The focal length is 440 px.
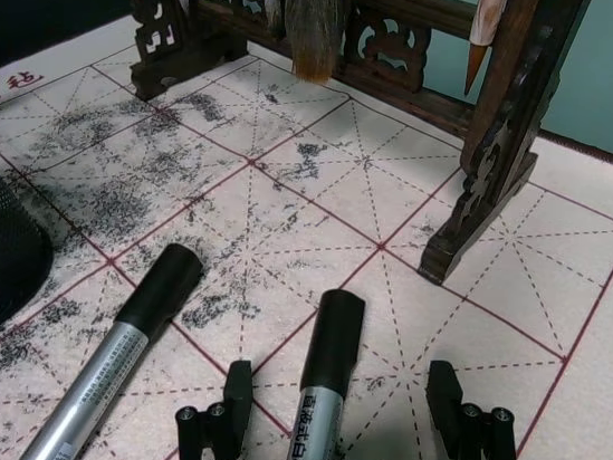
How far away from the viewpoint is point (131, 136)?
0.990 ft

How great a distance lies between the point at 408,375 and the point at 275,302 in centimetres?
6.9

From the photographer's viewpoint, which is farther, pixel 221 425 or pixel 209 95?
pixel 209 95

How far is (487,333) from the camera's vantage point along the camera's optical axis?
19.5cm

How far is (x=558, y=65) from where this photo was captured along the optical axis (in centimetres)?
16.8

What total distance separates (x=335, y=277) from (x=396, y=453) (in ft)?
0.28

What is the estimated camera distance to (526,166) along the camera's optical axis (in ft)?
0.78

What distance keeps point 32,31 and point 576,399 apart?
505 millimetres

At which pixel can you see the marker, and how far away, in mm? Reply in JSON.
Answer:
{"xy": [332, 354], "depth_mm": 174}

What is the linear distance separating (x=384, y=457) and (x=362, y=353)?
0.04 m

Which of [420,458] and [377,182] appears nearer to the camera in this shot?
[420,458]

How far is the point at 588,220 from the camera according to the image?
23.8cm

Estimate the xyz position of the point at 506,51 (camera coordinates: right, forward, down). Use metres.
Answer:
(0.078, 0.170, -0.070)

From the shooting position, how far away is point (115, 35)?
1.323 feet

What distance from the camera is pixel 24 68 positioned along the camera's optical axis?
1.210ft

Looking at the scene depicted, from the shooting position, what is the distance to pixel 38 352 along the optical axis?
0.20m

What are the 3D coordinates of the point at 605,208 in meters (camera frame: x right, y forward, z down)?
(0.171, 0.244, -0.012)
